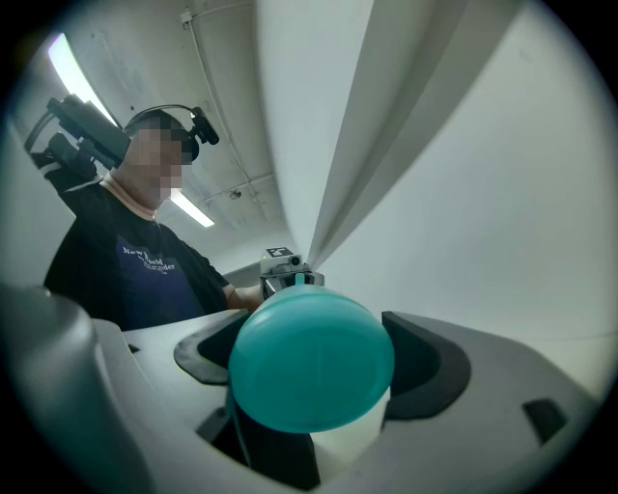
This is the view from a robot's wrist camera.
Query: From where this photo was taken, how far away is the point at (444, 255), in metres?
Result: 0.318 metres
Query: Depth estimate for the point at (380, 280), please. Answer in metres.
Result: 0.691 metres
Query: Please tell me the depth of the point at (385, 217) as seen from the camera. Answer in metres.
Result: 0.504 metres
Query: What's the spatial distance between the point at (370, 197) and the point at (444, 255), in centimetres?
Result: 33.9 centimetres
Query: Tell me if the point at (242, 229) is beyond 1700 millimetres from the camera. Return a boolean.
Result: True
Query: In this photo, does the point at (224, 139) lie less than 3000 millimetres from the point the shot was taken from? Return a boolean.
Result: True
